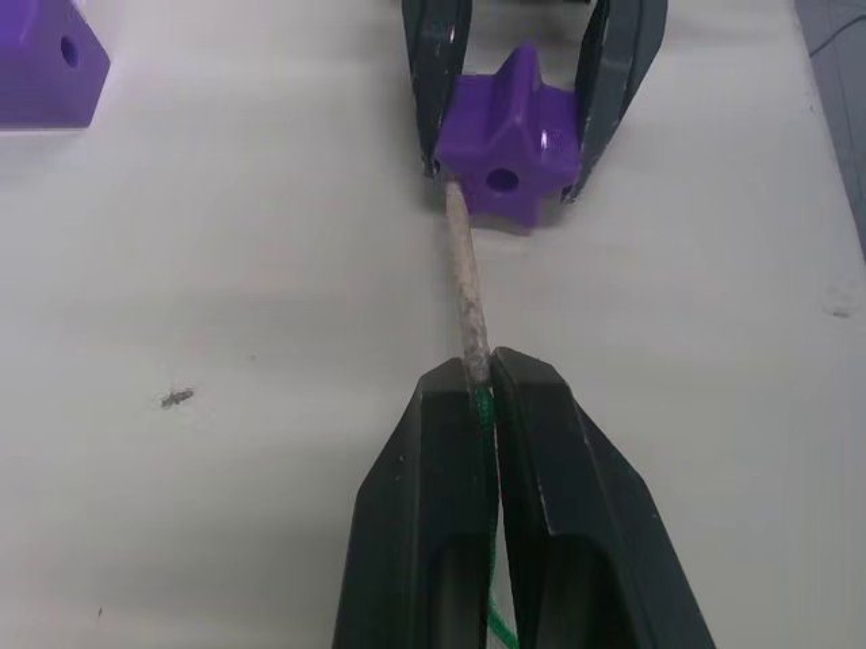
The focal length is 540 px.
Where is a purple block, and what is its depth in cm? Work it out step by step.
Location: (509, 145)
Endpoints: (458, 175), (576, 99)
Size in the image = √((576 − 458)² + (175 − 99)²) = 140 px
Physical size ≈ 3.1 cm
Distance = focal length × physical size / size in the image = 540 × 3.1 / 140 = 12.0 cm
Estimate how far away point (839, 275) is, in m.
0.123
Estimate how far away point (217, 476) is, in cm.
10.8
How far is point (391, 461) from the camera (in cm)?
7.0
